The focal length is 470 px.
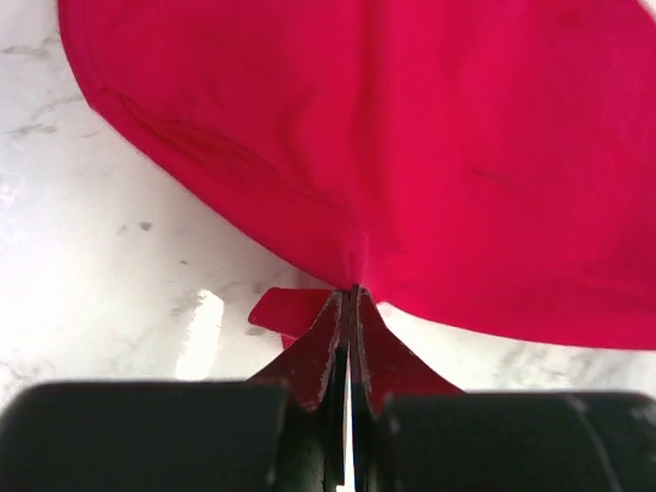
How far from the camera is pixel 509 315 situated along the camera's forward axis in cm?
37.2

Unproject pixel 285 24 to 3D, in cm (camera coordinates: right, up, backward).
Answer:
(-2.3, 11.9, -25.3)

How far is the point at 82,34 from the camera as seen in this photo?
8.53 inches

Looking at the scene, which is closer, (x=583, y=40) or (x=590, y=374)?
(x=583, y=40)

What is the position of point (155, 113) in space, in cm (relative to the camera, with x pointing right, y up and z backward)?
(-8.5, 6.5, -23.4)

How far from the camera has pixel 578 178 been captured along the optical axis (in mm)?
397

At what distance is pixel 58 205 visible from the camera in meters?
0.225

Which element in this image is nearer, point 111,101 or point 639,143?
point 111,101

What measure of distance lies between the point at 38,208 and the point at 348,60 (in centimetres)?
18.0

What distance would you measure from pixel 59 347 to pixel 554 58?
0.393m

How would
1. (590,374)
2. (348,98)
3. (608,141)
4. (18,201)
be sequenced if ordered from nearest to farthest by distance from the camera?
(18,201)
(348,98)
(608,141)
(590,374)

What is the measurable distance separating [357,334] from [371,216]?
0.655 feet

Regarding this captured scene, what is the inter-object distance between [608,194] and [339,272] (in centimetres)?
32.6

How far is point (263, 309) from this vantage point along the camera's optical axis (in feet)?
0.863

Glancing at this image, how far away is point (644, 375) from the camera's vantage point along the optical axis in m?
0.499

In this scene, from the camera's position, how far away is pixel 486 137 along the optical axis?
339 millimetres

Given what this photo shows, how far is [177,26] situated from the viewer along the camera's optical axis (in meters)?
0.233

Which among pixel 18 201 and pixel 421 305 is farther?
pixel 421 305

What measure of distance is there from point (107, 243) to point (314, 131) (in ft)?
0.408

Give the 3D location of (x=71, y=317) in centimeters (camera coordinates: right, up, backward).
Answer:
(-12.5, -3.5, -23.4)

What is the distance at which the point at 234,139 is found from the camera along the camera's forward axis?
0.824 feet

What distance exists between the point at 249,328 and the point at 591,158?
33.2cm

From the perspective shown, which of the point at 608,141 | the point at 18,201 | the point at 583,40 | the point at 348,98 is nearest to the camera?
the point at 18,201
